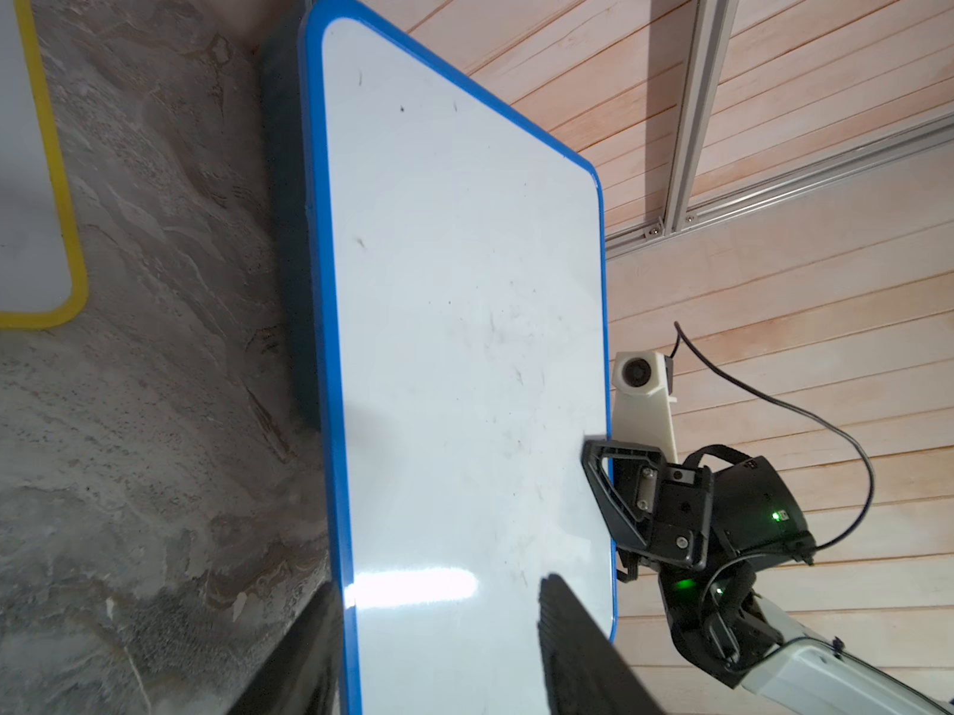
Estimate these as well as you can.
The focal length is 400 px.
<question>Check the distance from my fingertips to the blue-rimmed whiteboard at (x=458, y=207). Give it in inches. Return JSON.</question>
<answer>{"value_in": 5.8}</answer>
